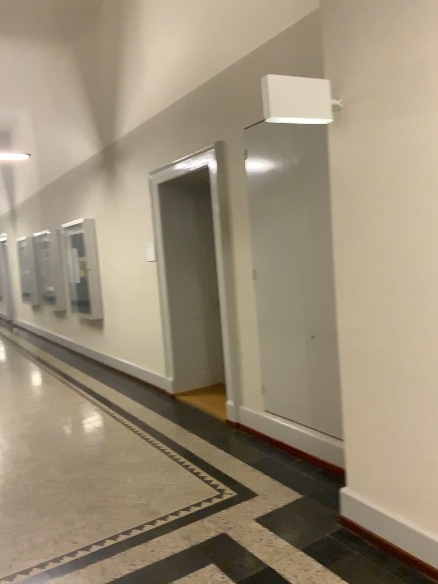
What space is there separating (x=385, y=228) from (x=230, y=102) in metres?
2.27

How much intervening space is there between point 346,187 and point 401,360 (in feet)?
2.95

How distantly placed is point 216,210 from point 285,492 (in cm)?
239

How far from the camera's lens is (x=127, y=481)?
11.2 ft

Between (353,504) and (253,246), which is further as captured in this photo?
(253,246)

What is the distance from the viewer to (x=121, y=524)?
9.44 ft

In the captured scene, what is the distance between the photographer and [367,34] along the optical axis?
2277 mm

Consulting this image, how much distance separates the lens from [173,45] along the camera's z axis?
4746mm

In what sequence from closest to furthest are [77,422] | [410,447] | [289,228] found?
[410,447] < [289,228] < [77,422]

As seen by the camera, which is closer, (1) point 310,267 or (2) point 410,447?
(2) point 410,447

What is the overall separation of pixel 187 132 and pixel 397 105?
287 cm

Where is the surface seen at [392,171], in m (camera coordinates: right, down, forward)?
(0.80, -0.52, 2.22)

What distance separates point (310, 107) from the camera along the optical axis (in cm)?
229

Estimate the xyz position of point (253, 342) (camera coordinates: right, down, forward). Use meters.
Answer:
(0.30, 0.48, 4.12)

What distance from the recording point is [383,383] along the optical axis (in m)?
2.39

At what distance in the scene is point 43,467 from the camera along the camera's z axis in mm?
3750

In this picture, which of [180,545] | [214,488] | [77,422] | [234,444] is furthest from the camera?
[77,422]

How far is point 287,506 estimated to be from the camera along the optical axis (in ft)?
9.54

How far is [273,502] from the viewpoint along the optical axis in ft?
9.77

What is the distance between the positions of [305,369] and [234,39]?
265cm

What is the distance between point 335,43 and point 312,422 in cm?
249

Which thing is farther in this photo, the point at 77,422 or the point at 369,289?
the point at 77,422

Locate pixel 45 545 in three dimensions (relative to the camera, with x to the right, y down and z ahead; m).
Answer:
(-0.97, 1.46, 2.73)
